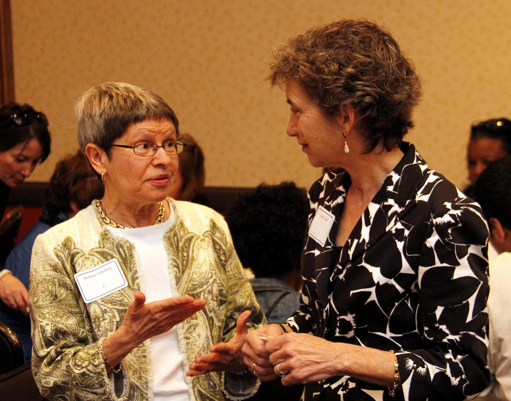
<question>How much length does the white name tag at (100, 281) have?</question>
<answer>~0.3 feet</answer>
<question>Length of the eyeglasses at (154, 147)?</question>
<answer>~0.5 feet</answer>
